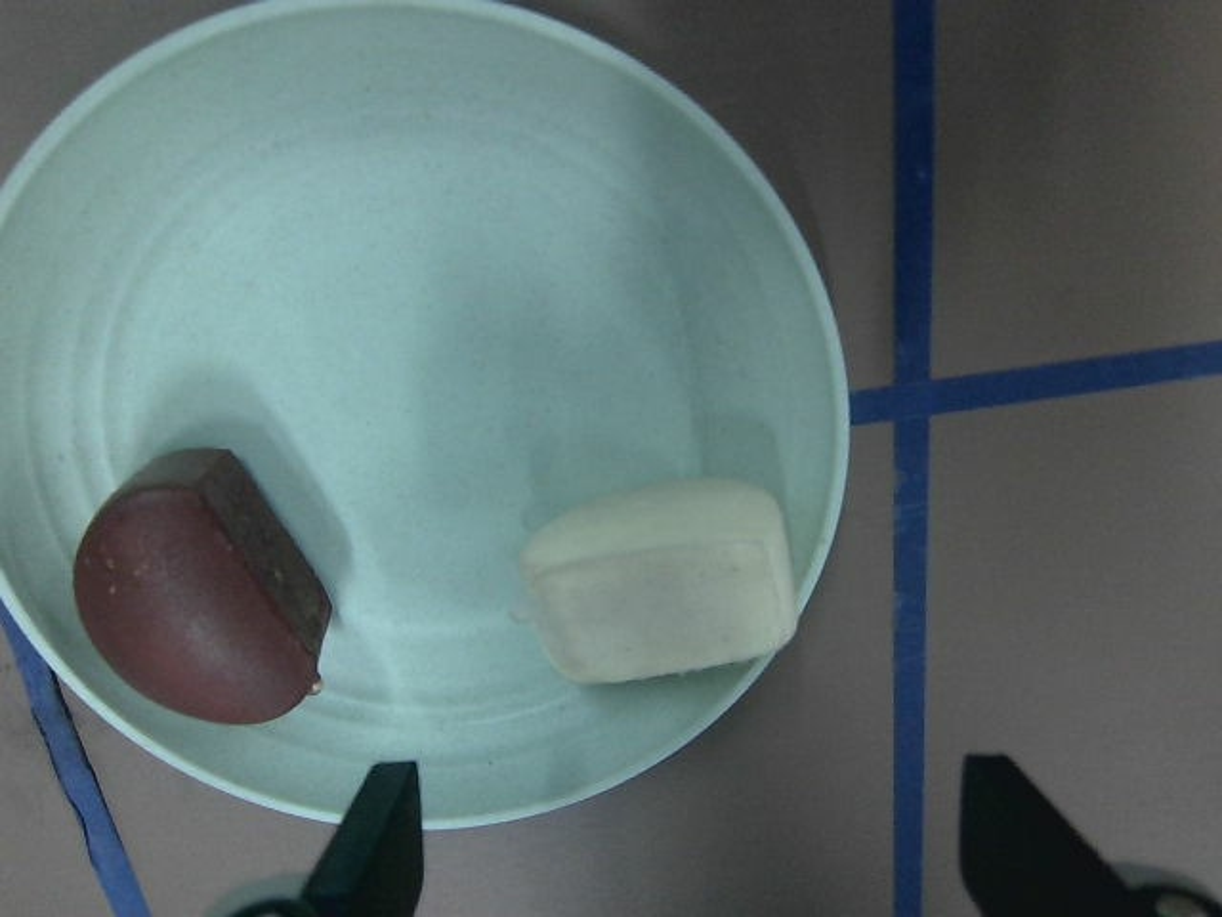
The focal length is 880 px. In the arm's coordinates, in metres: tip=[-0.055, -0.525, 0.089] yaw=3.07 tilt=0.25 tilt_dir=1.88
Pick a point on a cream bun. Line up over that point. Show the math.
Cream bun: at (667, 577)
Spot straight below the gripper: (651, 647)
Gap right in the image ≈ 0.004 m
Gap up in the image ≈ 0.017 m
Image right, in the arm's axes = (cos(yaw), sin(yaw)) = (cos(3.07), sin(3.07)) = (-0.997, 0.072)
Image up, in the arm's axes = (-sin(yaw), cos(yaw)) = (-0.072, -0.997)
Move = gap right × image right + gap up × image up = 0.004 × (-0.997, 0.072) + 0.017 × (-0.072, -0.997) = (-0.005, -0.017) m
Target = tip + move = (-0.055, -0.525) + (-0.005, -0.017) = (-0.060, -0.542) m
Length of the move = √((-0.005)² + (-0.017)²) = 0.018 m
Lined up to begin with (within 0.02 m)? 0.018 < 0.02, so yes
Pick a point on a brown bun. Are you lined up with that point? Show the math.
Brown bun: at (201, 610)
Spot straight below the gripper: (651, 647)
Gap right in the image ≈ -0.098 m
Gap up in the image ≈ 0.014 m
Image right, in the arm's axes = (cos(yaw), sin(yaw)) = (cos(3.07), sin(3.07)) = (-0.997, 0.072)
Image up, in the arm's axes = (-sin(yaw), cos(yaw)) = (-0.072, -0.997)
Move = gap right × image right + gap up × image up = -0.098 × (-0.997, 0.072) + 0.014 × (-0.072, -0.997) = (0.097, -0.021) m
Target = tip + move = (-0.055, -0.525) + (0.097, -0.021) = (0.042, -0.546) m
Length of the move = √(0.097² + (-0.021)²) = 0.099 m
Lined up (within 0.02 m)? 0.099 ≥ 0.02, so no
